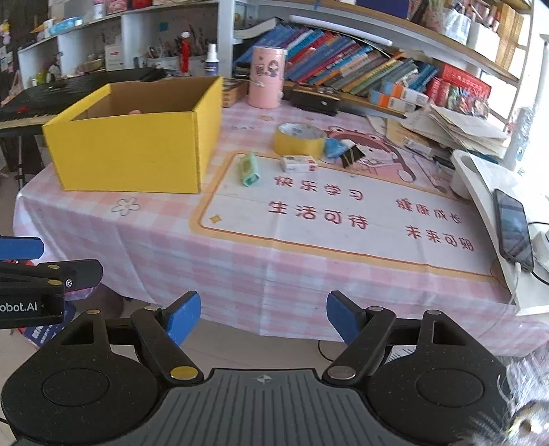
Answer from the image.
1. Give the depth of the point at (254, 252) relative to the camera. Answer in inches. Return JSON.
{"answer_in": 11.5}
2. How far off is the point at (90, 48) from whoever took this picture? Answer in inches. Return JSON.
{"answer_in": 33.6}
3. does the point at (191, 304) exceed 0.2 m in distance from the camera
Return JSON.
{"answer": false}
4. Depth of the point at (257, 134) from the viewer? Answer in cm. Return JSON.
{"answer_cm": 51.4}
